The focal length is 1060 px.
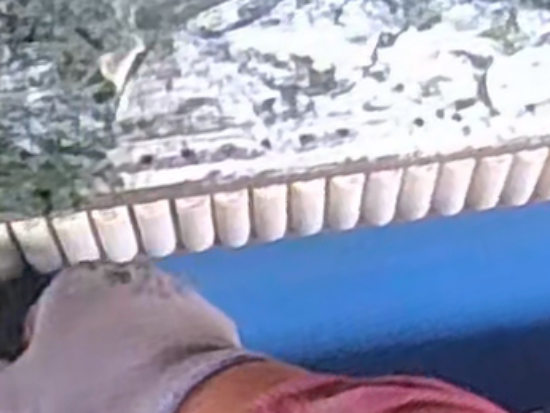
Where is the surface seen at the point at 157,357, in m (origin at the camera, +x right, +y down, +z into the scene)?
(-0.038, 0.049, 0.355)

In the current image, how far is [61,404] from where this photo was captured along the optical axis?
1.193 ft

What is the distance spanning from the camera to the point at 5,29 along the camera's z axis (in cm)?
42.5

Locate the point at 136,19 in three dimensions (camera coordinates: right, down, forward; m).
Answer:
(-0.061, -0.083, 0.469)

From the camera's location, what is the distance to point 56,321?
0.382 metres

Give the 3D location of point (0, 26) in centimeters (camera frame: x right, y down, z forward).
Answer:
(-10.9, -7.2, 42.7)

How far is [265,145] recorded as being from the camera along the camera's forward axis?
445 mm

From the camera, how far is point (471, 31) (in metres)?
0.467

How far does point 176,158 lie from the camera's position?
0.443 metres

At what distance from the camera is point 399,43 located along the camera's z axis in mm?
465

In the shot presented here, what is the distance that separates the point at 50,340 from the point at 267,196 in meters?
0.130

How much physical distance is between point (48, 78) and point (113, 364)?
0.119 metres

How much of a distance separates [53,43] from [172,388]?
157 mm

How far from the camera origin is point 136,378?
347 mm

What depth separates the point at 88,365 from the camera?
14.24 inches

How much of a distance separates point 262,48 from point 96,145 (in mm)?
99
